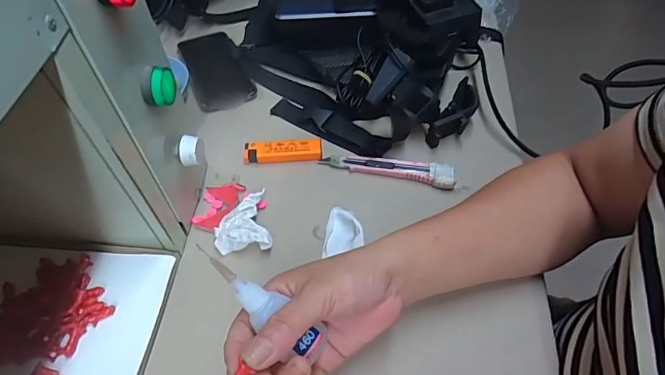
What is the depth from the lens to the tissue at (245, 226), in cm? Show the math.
Edges: (263, 188), (263, 250)
Actual size parallel to the image plane ≈ 5.7 cm
Size in the image = 250 - 188 = 62 px
Focal length ≈ 430 px
Distance = focal length * actual size / size in the image = 430 * 5.7 / 62 = 39.5 cm
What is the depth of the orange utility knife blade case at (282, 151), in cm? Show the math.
Edges: (243, 154), (321, 149)
Actual size parallel to the image plane ≈ 8.3 cm
Size in the image = sqrt((321 - 243)^2 + (154 - 149)^2) = 78 px
Distance = focal length * actual size / size in the image = 430 * 8.3 / 78 = 45.8 cm
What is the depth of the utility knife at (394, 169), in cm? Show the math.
Edges: (321, 159), (454, 184)
Actual size parallel to the image plane ≈ 14.0 cm
Size in the image = sqrt((454 - 321)^2 + (184 - 159)^2) = 135 px
Distance = focal length * actual size / size in the image = 430 * 14.0 / 135 = 44.6 cm
